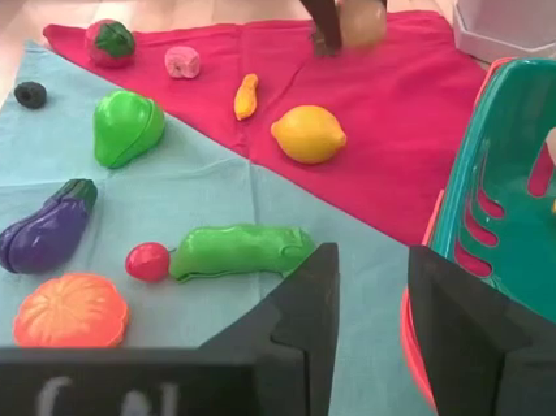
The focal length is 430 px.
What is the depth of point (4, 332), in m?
0.242
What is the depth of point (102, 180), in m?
0.319
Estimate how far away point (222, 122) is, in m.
0.360
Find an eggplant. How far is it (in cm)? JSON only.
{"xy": [35, 246], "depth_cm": 24.9}
